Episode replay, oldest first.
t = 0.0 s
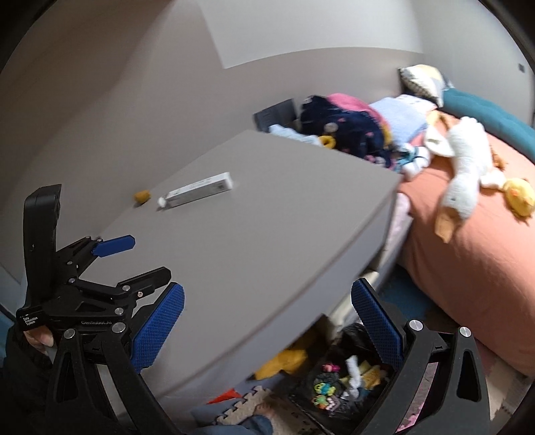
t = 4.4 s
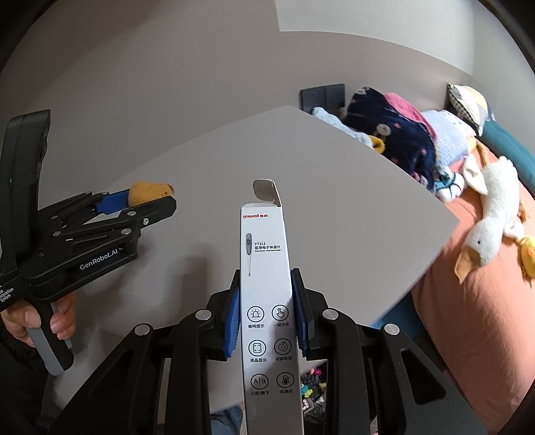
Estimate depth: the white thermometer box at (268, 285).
About 9.9 centimeters

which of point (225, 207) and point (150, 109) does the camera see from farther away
Point (150, 109)

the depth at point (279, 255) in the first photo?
About 26.0 centimeters

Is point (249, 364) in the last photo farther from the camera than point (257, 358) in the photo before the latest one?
No

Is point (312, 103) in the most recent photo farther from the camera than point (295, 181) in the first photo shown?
Yes

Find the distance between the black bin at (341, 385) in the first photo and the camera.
About 60.2 centimeters

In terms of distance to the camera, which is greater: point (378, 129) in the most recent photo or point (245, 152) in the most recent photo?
Point (378, 129) in the most recent photo

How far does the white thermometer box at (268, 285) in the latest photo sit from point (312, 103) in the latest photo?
About 58.2 centimeters

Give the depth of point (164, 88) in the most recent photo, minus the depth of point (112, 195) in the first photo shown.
-12.4 centimeters

